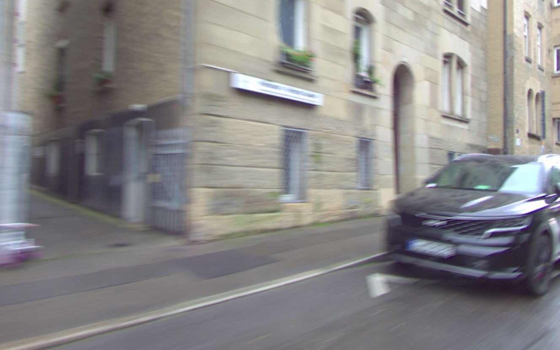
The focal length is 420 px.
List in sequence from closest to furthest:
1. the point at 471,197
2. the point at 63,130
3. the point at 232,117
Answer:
the point at 471,197 < the point at 232,117 < the point at 63,130

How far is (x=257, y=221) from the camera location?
25.9 ft

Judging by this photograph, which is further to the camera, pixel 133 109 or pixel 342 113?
pixel 342 113

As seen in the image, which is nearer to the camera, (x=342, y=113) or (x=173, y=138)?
(x=173, y=138)

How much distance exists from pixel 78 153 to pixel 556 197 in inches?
439

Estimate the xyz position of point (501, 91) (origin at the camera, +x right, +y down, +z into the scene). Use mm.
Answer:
(9509, -3498, 18909)

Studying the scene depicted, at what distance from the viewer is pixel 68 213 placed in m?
9.74

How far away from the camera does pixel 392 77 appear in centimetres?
1165

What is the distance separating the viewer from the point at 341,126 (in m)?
9.88

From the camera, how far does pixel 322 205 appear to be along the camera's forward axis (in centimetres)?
928

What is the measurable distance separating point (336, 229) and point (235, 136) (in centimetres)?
272

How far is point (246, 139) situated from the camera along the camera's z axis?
780 centimetres

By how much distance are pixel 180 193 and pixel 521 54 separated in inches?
690

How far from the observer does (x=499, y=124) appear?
18966mm

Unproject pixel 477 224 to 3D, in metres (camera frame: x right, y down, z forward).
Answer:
(2.29, 0.56, 5.14)

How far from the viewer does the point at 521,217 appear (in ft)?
16.4

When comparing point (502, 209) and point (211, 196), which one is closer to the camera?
point (502, 209)

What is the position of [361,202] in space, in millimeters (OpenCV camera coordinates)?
(1940, 642, 10317)

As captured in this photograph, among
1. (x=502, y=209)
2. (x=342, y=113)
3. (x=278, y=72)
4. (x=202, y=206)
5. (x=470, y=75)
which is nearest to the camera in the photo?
(x=502, y=209)

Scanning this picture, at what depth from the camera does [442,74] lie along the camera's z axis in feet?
44.7

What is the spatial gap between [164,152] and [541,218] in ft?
19.9

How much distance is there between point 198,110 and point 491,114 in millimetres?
16051

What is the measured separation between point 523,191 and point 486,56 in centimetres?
1599
